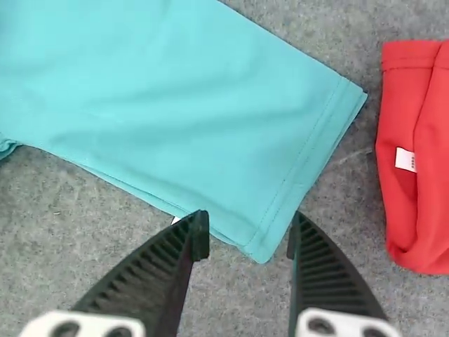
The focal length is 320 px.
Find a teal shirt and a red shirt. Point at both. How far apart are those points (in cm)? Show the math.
Teal shirt: at (263, 249), depth ≈ 22.9 cm
Red shirt: at (413, 155), depth ≈ 21.5 cm
Difference across the image ≈ 12.1 cm
Depth difference = 22.9 - 21.5 = 1.4 cm
Distance = √(difference across the image² + depth difference²) = √(12.1² + 1.4²) = 12.2 cm
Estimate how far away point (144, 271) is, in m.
0.094
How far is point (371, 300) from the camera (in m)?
0.085
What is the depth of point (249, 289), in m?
0.233
